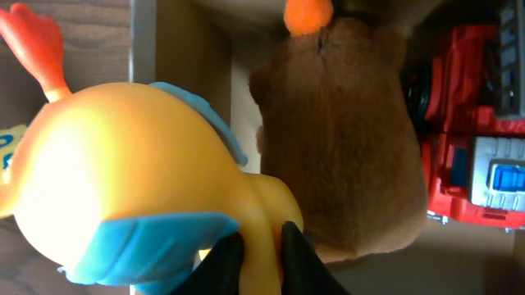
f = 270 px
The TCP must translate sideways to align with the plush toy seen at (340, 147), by 34mm right.
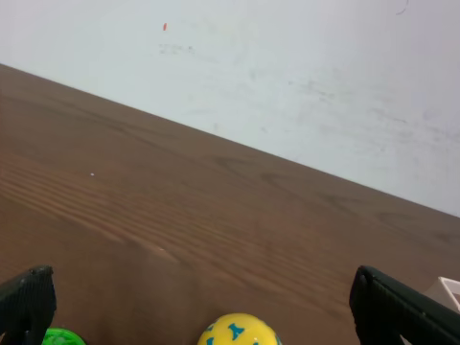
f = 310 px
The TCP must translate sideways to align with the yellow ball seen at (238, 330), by 27mm right.
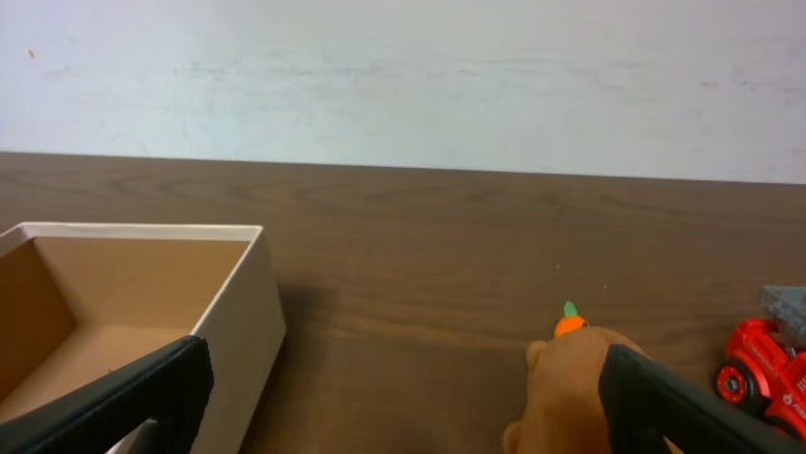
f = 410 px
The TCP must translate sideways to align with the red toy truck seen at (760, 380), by 217mm right.
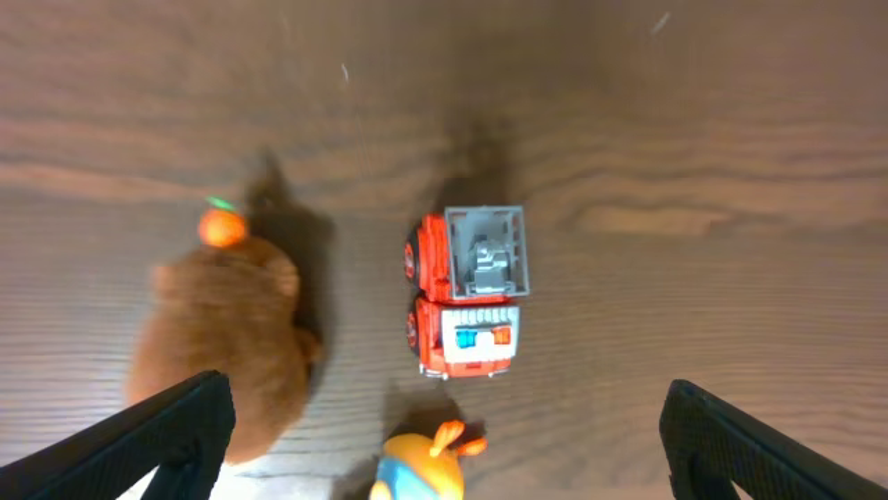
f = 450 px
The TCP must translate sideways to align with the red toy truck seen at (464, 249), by 11mm right.
